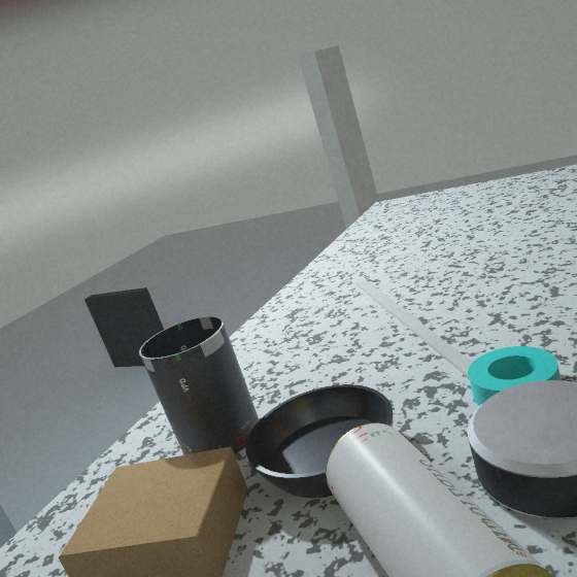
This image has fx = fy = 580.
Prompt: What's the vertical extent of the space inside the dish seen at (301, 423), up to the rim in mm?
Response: 20

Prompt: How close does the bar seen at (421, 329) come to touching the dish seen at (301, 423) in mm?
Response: 78

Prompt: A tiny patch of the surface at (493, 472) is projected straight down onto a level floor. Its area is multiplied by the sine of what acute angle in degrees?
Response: 0

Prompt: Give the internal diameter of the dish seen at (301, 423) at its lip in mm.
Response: 97

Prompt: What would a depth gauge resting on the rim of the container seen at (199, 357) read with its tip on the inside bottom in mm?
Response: 89

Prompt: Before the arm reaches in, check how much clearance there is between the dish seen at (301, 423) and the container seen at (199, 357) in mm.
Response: 23

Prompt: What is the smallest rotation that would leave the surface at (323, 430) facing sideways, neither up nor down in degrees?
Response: 90

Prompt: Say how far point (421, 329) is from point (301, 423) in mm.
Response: 163

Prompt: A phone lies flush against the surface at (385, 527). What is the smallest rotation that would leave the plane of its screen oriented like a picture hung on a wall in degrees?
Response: 42

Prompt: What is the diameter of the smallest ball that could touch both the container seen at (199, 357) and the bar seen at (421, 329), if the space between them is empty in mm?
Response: 161

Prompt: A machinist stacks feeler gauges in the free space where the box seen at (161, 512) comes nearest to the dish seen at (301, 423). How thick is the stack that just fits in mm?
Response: 7

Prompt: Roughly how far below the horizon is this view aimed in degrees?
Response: 18

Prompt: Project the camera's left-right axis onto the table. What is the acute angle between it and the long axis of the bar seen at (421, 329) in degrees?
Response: 78

